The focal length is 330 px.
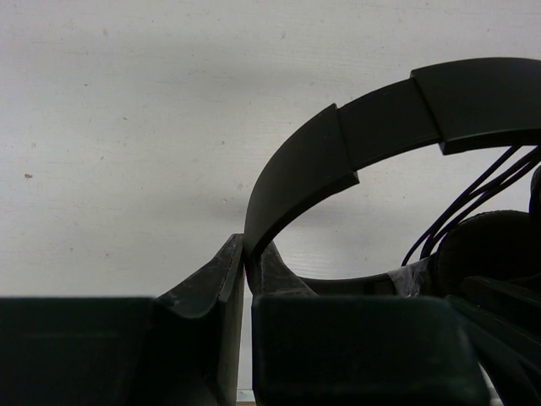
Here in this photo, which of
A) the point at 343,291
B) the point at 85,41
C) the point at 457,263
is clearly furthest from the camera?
the point at 85,41

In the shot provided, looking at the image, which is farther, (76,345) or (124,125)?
(124,125)

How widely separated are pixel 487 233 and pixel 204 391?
16.1cm

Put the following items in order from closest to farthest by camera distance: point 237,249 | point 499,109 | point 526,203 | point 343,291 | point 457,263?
point 499,109
point 237,249
point 457,263
point 343,291
point 526,203

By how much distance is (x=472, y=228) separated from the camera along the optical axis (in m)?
0.171

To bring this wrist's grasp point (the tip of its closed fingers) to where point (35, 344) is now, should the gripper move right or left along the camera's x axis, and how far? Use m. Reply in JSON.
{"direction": "left", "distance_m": 0.016}

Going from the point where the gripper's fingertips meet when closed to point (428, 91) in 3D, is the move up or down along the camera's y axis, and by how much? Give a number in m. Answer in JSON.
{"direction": "up", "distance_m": 0.045}

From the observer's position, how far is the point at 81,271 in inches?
12.53

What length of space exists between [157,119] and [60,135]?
0.093 m

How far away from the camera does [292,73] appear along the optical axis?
0.320 metres

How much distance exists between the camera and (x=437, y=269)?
0.182 m

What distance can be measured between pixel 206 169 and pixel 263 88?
0.313ft

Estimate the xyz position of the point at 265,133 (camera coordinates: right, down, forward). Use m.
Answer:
(0.001, -0.071, 0.321)

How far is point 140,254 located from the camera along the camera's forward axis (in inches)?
12.62

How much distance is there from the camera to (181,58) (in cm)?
31.4

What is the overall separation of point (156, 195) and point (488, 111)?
290mm

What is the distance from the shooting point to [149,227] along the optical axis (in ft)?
1.049

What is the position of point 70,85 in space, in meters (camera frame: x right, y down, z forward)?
(-0.183, -0.113, 0.310)

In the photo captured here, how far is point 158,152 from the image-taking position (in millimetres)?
317

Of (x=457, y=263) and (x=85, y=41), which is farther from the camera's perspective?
(x=85, y=41)

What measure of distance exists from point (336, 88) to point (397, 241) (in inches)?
6.46

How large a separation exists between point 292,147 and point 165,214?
0.242 metres

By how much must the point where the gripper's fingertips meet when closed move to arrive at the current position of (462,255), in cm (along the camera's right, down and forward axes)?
(10.9, 0.9, 2.2)

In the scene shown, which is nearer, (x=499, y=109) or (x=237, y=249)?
(x=499, y=109)

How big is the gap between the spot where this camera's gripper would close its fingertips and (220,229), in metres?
0.178

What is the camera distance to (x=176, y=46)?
313 millimetres

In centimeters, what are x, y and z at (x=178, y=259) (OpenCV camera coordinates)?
(-8.3, 5.2, 32.3)
